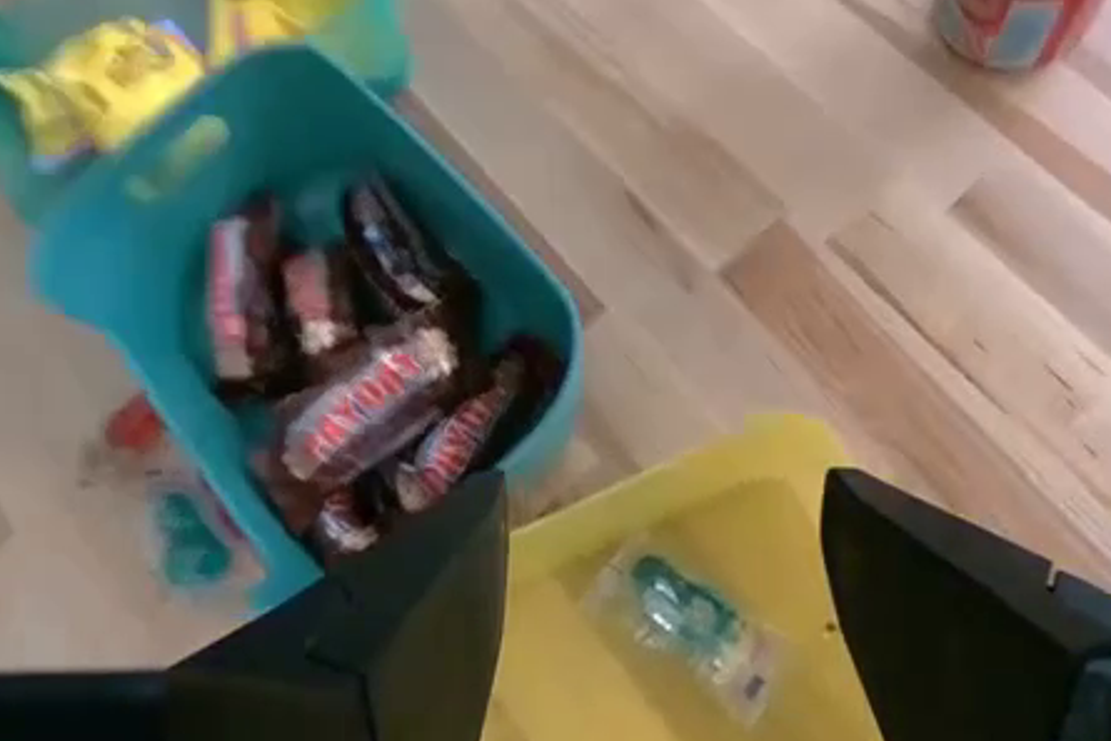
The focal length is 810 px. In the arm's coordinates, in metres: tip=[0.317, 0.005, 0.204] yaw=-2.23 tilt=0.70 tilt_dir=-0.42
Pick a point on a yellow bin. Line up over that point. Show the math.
Yellow bin: pixel (615, 737)
Going straight down, the gripper lands at: (737, 586)
Gap right in the picture ≈ -0.047 m
Gap up in the picture ≈ -0.055 m
Picture right, in the arm's axes = (cos(yaw), sin(yaw)) = (cos(-2.23), sin(-2.23)) = (-0.612, -0.790)
Picture up, in the arm's axes = (-sin(yaw), cos(yaw)) = (0.790, -0.612)
Move = gap right × picture right + gap up × picture up = -0.047 × (-0.612, -0.790) + (-0.055) × (0.790, -0.612) = (-0.015, 0.071) m
Target = tip + move = (0.317, 0.005) + (-0.015, 0.071) = (0.302, 0.076) m
Distance to move = √((-0.015)² + 0.071²) = 0.073 m
Lined up to begin with (within 0.02 m)? 0.073 ≥ 0.02, so no
